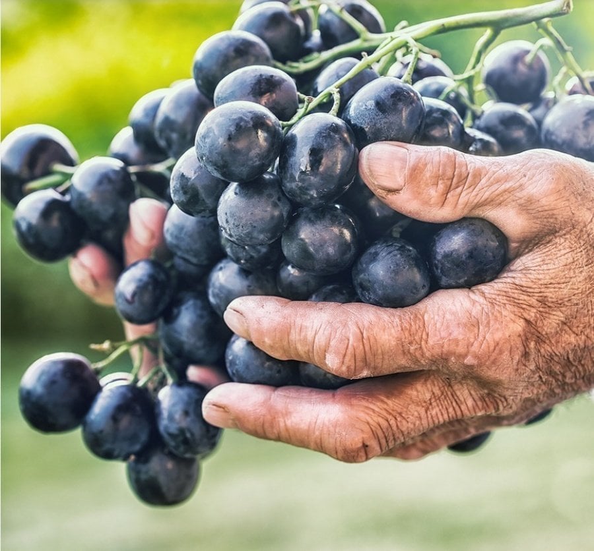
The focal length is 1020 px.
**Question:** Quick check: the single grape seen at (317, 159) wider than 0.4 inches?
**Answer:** Yes

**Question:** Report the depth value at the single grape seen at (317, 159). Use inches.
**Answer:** 11.0

